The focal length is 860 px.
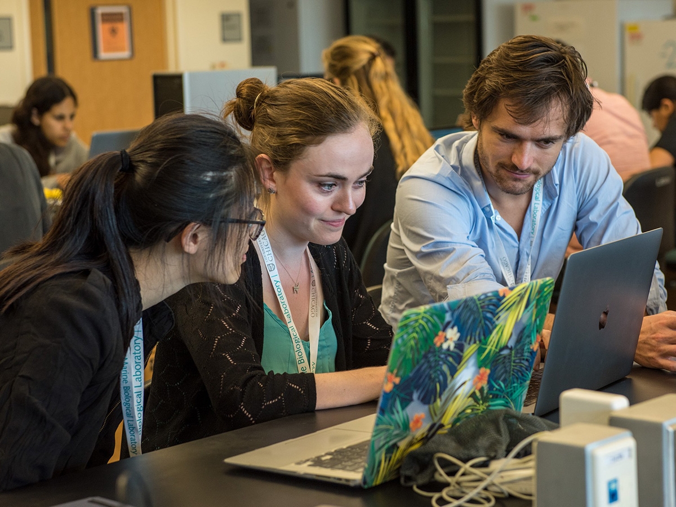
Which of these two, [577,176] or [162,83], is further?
[162,83]

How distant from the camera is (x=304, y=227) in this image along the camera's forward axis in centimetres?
156

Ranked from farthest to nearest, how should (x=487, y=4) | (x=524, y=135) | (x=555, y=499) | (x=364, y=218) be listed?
(x=487, y=4), (x=364, y=218), (x=524, y=135), (x=555, y=499)

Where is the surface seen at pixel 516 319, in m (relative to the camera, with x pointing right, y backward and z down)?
(0.21, -1.03, 0.08)

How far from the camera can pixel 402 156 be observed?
3.18 m

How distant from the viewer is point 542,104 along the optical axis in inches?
67.9

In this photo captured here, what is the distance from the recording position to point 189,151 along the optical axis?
4.06ft

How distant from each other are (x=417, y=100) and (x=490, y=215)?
18.0 feet

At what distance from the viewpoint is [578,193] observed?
76.8 inches

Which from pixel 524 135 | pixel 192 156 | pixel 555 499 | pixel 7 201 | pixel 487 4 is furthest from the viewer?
pixel 487 4

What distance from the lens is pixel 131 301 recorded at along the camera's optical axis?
46.6 inches

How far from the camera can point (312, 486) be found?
3.34ft

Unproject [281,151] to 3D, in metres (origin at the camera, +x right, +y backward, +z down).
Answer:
(-0.10, -1.56, -0.18)

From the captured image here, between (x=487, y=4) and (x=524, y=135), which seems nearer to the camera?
(x=524, y=135)

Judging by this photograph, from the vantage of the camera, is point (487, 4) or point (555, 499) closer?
point (555, 499)

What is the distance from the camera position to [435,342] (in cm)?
91

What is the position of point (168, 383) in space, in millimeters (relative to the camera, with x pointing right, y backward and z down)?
(-301, -1523, 231)

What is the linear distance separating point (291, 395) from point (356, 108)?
1.89ft

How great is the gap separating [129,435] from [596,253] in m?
0.74

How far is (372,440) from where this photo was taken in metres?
0.93

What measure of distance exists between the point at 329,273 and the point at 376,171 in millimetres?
1431

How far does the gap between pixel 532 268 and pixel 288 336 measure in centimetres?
66

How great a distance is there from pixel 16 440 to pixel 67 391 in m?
0.08
